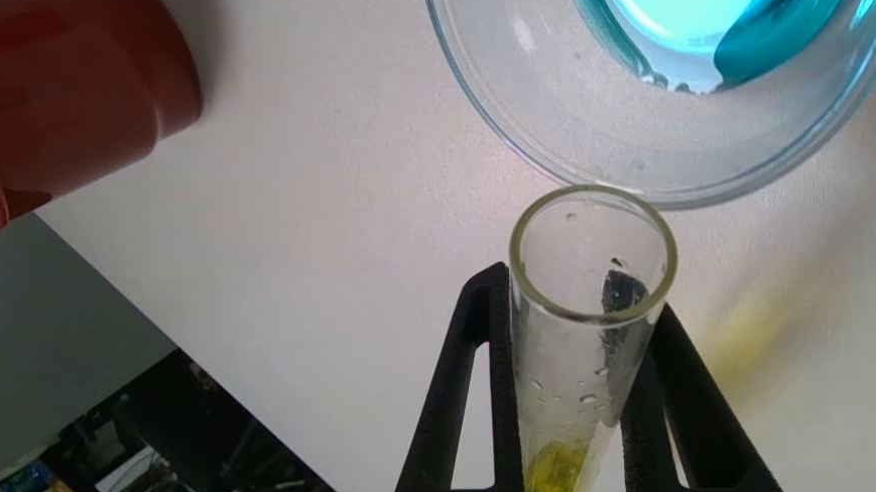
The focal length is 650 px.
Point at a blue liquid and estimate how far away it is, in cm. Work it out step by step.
Pixel: (703, 17)
Edge pixels: (588, 23), (826, 23)
Span in pixels = 826 − 588 = 238 px
Actual span ≈ 5.3 cm
Distance = focal length × actual span ÷ span in pixels = 650 × 5.3 ÷ 238 = 14.5 cm
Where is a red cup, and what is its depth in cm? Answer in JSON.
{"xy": [40, 50], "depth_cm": 22.1}
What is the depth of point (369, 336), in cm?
31.6
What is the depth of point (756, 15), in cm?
13.9
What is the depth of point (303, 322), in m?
0.349
